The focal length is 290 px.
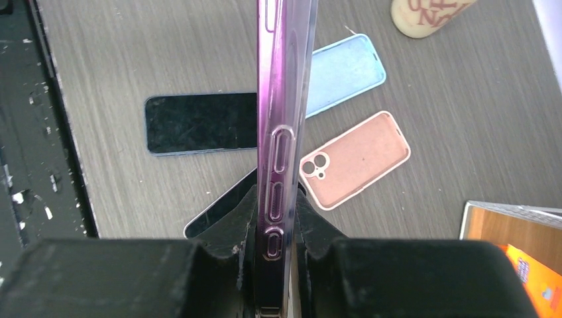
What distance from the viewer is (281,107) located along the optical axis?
7.8 cm

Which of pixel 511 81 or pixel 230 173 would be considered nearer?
pixel 230 173

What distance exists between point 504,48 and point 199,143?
1.595 feet

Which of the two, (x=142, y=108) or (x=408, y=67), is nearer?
(x=142, y=108)

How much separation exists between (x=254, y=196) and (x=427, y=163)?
35.5 cm

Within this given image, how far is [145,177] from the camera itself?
1.099 feet

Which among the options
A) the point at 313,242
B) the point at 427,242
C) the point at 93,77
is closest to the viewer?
the point at 427,242

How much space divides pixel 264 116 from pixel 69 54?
367 millimetres

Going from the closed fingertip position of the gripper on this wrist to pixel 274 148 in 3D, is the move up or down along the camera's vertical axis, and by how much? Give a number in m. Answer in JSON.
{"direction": "up", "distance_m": 0.020}

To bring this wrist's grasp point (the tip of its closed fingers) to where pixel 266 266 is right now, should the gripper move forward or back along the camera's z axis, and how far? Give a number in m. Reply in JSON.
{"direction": "back", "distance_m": 0.061}

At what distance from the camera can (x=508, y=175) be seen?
42.9cm

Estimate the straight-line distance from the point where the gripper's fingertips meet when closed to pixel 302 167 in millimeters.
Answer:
221

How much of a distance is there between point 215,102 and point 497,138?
418mm

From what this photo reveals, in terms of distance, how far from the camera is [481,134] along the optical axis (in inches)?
16.79

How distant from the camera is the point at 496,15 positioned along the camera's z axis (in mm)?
450

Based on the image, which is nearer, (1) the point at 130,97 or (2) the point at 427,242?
(2) the point at 427,242

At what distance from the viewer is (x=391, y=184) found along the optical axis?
15.44 inches

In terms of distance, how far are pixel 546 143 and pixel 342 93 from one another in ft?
1.138

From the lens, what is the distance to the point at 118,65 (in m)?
0.340

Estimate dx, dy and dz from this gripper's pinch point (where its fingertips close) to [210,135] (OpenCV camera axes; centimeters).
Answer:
(-8.4, -4.6, 19.6)

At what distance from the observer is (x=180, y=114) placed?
341 millimetres

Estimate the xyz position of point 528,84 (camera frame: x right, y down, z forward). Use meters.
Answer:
(0.391, -0.120, 0.450)

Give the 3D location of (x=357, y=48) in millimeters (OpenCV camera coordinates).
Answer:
(104, -154, 396)

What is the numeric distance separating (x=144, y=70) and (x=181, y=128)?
0.085 meters

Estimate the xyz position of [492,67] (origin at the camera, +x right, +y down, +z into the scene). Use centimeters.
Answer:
(32.6, -14.3, 44.0)

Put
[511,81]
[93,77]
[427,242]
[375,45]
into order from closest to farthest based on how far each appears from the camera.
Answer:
[427,242], [93,77], [375,45], [511,81]

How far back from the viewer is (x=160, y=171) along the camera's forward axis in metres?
0.338
